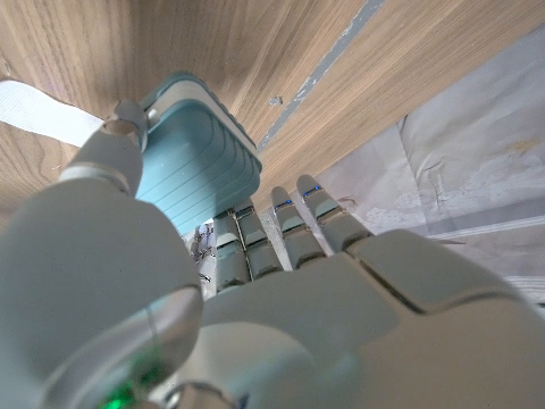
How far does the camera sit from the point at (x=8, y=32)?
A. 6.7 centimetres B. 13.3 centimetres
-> B
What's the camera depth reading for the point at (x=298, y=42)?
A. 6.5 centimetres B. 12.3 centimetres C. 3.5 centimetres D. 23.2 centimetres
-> D
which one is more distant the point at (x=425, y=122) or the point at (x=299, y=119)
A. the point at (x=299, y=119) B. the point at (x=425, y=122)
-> B
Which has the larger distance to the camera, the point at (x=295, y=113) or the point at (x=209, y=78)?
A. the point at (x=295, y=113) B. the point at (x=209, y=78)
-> A
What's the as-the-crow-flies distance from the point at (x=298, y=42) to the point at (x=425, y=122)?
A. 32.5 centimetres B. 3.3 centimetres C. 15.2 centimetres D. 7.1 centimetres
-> A
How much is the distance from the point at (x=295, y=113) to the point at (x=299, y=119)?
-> 2.2 centimetres
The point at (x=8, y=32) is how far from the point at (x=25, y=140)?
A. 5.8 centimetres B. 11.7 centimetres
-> B
